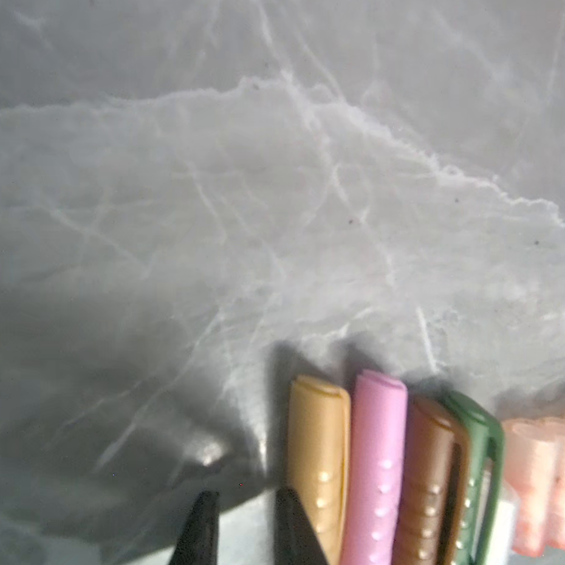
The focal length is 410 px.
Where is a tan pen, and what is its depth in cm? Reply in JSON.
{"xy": [319, 403], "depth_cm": 9.2}
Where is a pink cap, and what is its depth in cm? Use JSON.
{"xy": [380, 392], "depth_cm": 9.8}
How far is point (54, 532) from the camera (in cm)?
8.6
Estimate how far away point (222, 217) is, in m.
0.087
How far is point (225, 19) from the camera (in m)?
0.081
